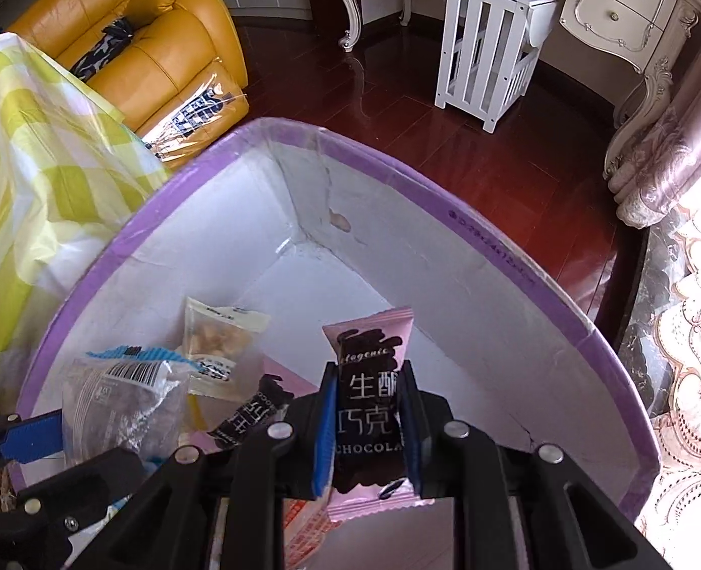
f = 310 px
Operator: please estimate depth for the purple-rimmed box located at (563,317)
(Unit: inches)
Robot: 3.5
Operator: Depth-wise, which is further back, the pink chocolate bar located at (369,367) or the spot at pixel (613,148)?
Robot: spot at pixel (613,148)
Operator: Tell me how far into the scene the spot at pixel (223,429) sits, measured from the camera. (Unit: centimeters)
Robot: 15.8
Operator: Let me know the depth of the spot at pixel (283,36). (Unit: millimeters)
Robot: 1252
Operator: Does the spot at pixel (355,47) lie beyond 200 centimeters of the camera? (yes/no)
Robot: No.
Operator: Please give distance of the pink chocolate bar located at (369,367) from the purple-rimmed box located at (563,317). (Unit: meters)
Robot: 0.072
